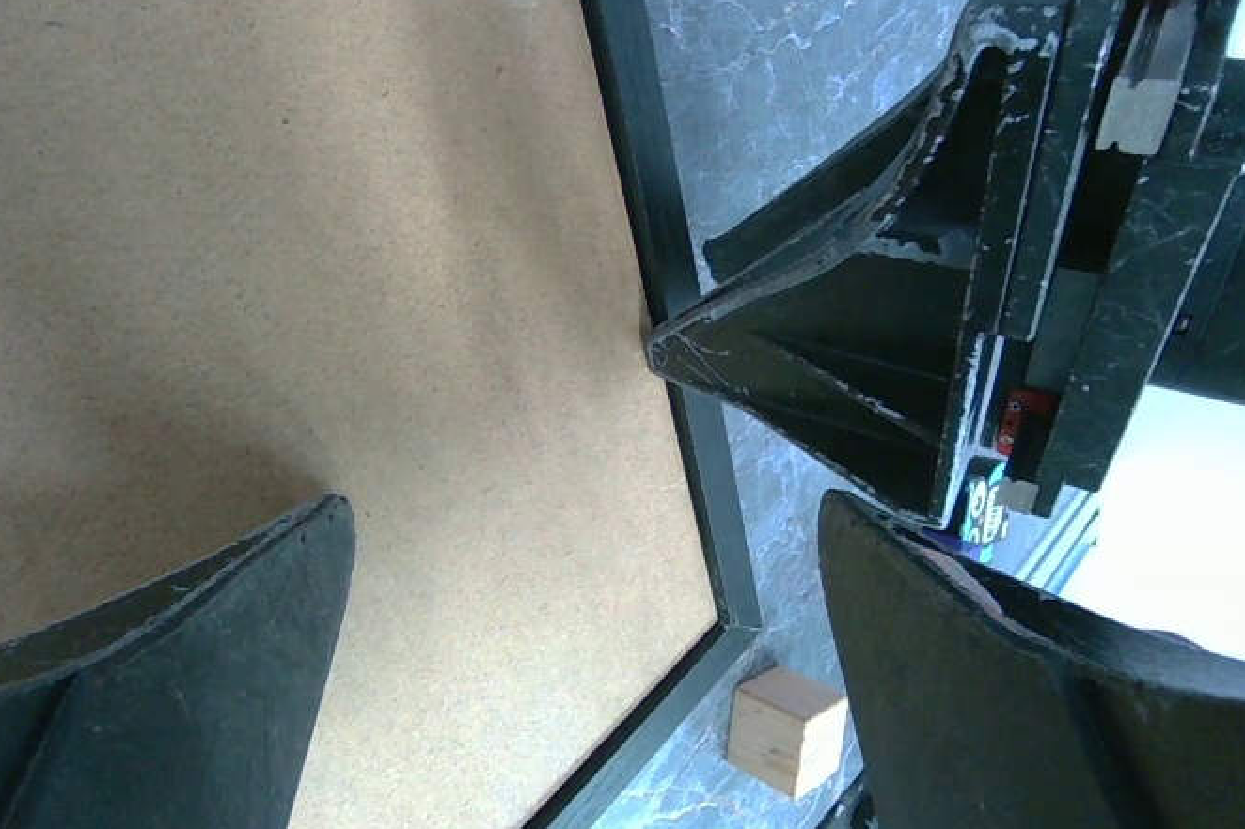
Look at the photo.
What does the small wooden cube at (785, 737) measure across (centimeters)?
4.2 cm
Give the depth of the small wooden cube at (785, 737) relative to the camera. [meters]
0.277 m
